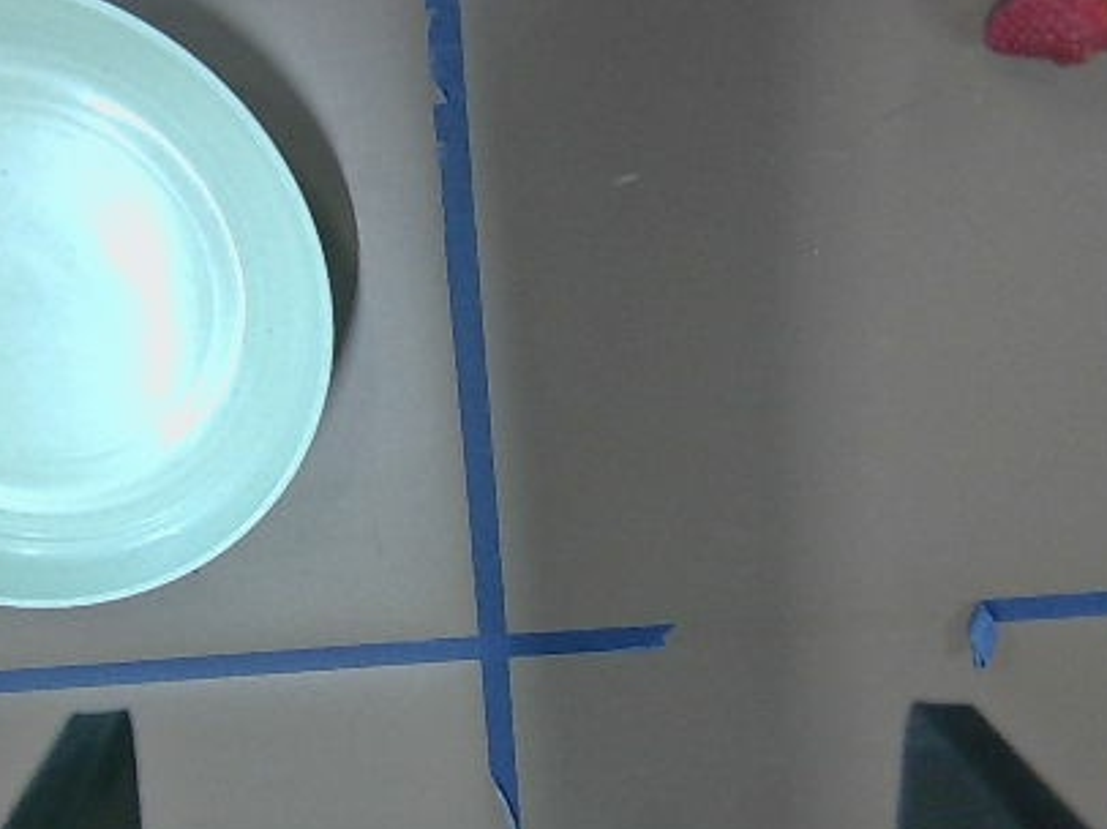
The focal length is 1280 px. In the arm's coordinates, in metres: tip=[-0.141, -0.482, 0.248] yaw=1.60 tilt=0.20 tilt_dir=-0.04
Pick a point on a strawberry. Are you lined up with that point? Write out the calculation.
Strawberry: at (1067, 9)
Going straight down, the gripper lands at: (488, 232)
Gap right in the picture ≈ 0.150 m
Gap up in the picture ≈ 0.064 m
Picture right, in the arm's axes = (cos(yaw), sin(yaw)) = (cos(1.60), sin(1.60)) = (-0.029, 1.000)
Picture up, in the arm's axes = (-sin(yaw), cos(yaw)) = (-1.000, -0.029)
Move = gap right × picture right + gap up × picture up = 0.150 × (-0.029, 1.000) + 0.064 × (-1.000, -0.029) = (-0.068, 0.148) m
Goal = tip + move = (-0.141, -0.482) + (-0.068, 0.148) = (-0.209, -0.334) m
Length of the move = √((-0.068)² + 0.148²) = 0.163 m
Lined up (within 0.02 m)? 0.163 ≥ 0.02, so no
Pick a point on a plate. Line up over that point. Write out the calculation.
Plate: at (1, 293)
Going straight down, the gripper lands at: (488, 232)
Gap right in the picture ≈ -0.149 m
Gap up in the picture ≈ -0.015 m
Picture right, in the arm's axes = (cos(yaw), sin(yaw)) = (cos(1.60), sin(1.60)) = (-0.029, 1.000)
Picture up, in the arm's axes = (-sin(yaw), cos(yaw)) = (-1.000, -0.029)
Move = gap right × picture right + gap up × picture up = -0.149 × (-0.029, 1.000) + (-0.015) × (-1.000, -0.029) = (0.019, -0.149) m
Goal = tip + move = (-0.141, -0.482) + (0.019, -0.149) = (-0.122, -0.631) m
Length of the move = √(0.019² + (-0.149)²) = 0.150 m
Lined up to begin with (within 0.02 m)? 0.150 ≥ 0.02, so no
